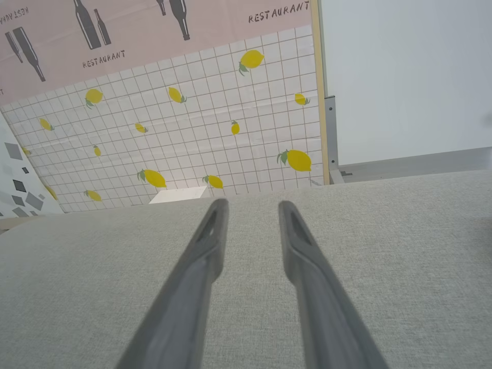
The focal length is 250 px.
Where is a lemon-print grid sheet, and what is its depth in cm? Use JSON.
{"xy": [156, 136], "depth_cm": 91.7}
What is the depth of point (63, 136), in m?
0.98
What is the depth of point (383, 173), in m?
1.01
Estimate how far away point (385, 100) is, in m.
0.88
